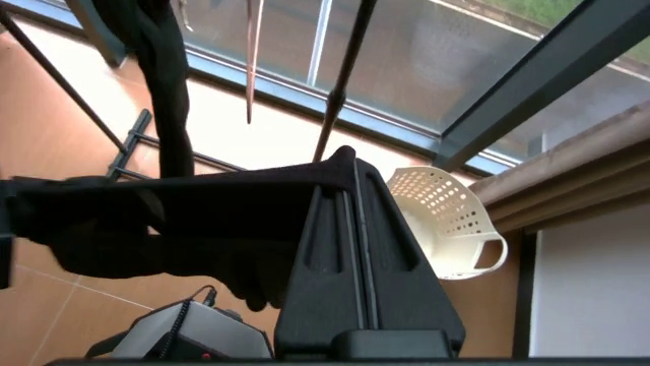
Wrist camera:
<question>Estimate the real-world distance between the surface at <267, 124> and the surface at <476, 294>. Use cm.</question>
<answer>114.6 centimeters</answer>
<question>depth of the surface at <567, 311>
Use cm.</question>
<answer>115.5 centimeters</answer>
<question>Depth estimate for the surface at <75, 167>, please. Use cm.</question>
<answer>126.4 centimeters</answer>
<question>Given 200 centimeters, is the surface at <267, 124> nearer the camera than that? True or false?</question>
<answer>true</answer>
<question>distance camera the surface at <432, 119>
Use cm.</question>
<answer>140.8 centimeters</answer>
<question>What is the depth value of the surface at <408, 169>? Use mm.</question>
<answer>1124 millimeters</answer>
